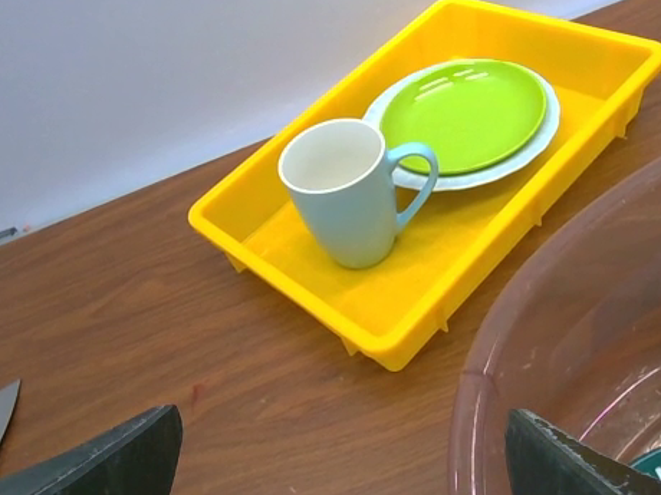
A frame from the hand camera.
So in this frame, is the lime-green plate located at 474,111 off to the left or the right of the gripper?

Right.

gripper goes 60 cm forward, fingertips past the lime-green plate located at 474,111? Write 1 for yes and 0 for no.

1

